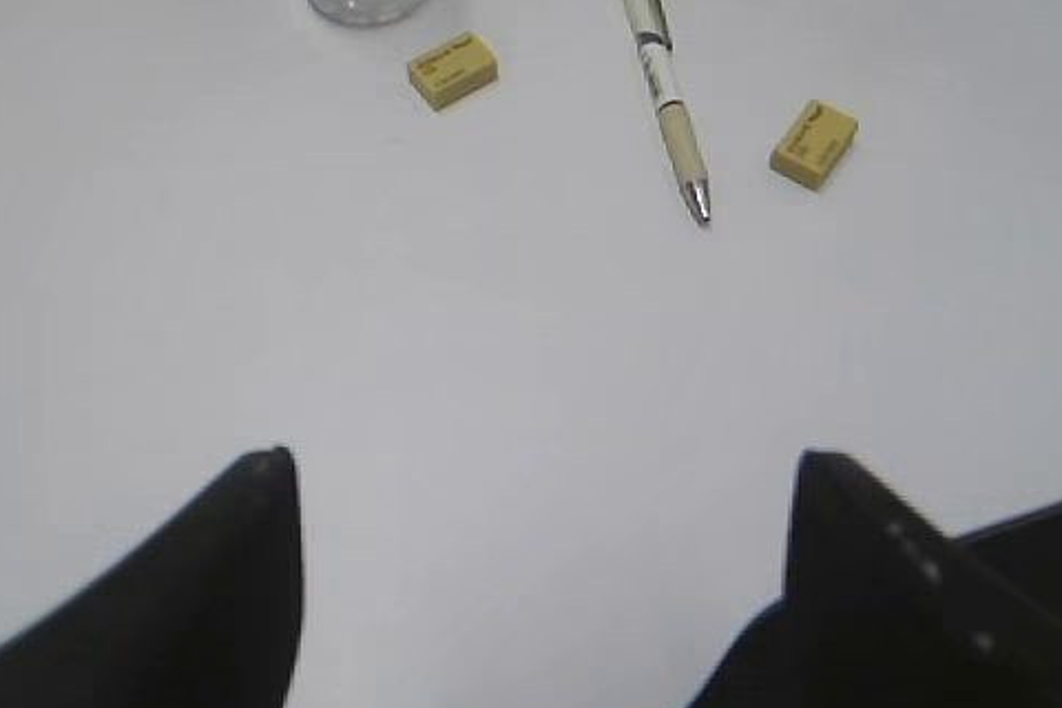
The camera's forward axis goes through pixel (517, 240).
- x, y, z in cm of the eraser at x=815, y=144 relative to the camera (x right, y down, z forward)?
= (11.3, -3.5, 41.5)
